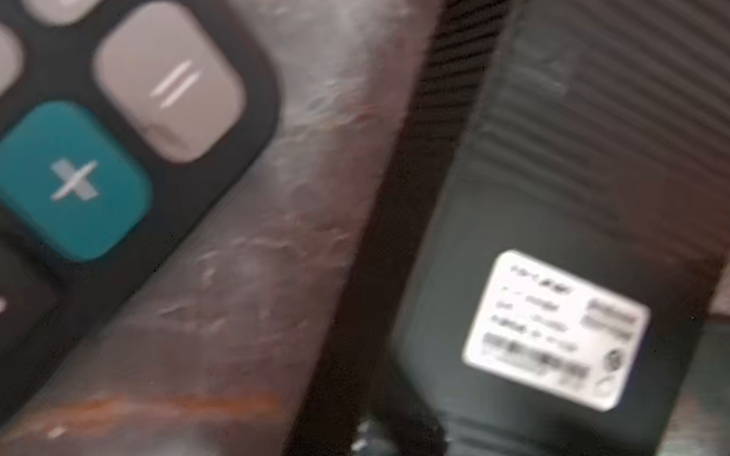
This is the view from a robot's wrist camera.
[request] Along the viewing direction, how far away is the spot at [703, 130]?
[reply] 0.115 m
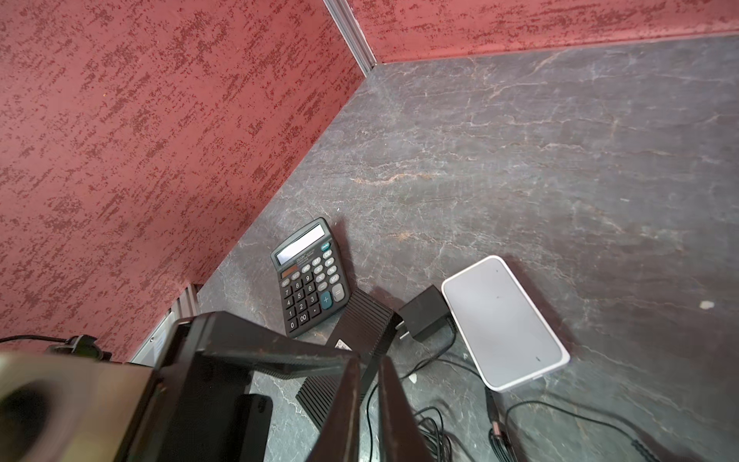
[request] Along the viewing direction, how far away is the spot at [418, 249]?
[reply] 0.351 m
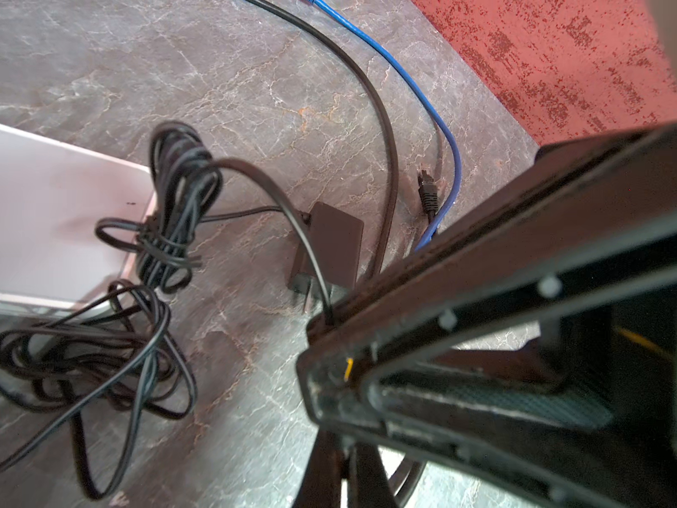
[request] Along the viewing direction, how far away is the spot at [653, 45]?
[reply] 0.362 m
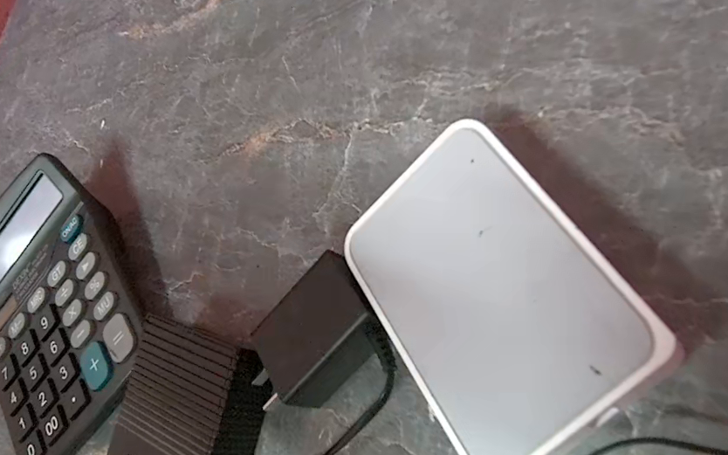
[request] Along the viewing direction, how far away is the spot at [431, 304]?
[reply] 0.202 m
